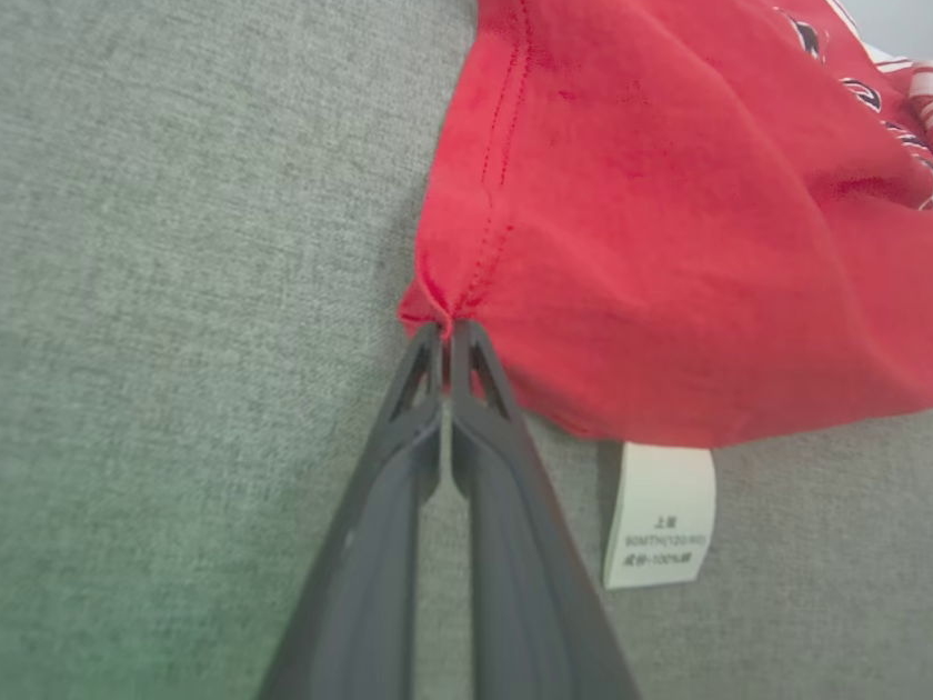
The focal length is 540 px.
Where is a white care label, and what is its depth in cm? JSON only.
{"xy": [661, 512], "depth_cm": 12.1}
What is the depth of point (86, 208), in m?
0.10
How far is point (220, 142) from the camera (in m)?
0.11
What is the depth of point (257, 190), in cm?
11.2
